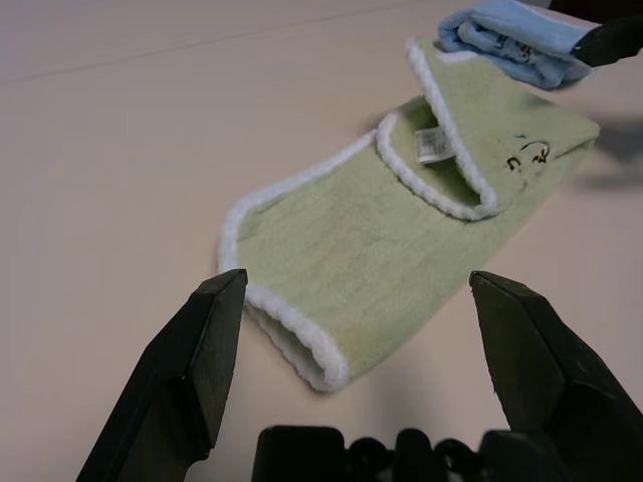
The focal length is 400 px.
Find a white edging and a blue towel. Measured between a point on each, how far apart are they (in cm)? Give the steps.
White edging: pixel (334, 364), depth ≈ 15.6 cm
Blue towel: pixel (529, 44), depth ≈ 41.8 cm
Difference across the image ≈ 33.9 cm
Depth difference = 41.8 - 15.6 = 26.2 cm
Straight-line distance = √(difference across the image² + depth difference²) = √(33.9² + 26.2²) = 42.8 cm
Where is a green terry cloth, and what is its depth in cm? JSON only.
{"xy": [354, 248], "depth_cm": 21.4}
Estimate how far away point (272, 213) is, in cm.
22.9
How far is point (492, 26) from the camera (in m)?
0.44
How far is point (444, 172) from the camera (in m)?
0.26
